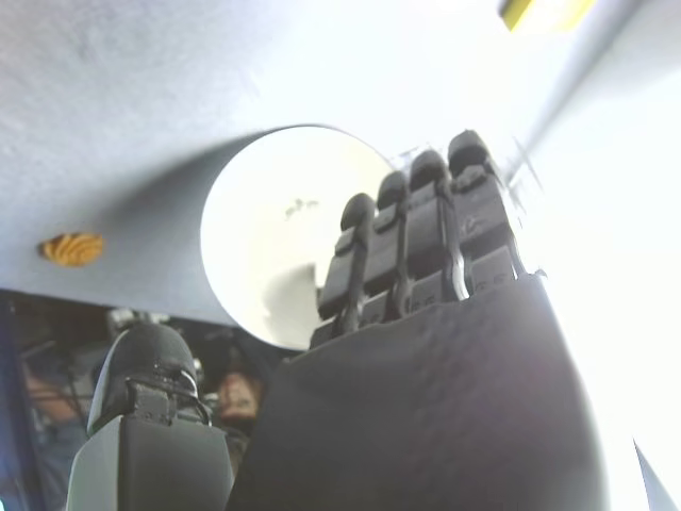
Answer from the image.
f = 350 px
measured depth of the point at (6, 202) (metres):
0.22
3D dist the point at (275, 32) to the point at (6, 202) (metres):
0.20
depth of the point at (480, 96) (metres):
0.35
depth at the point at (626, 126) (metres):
0.40
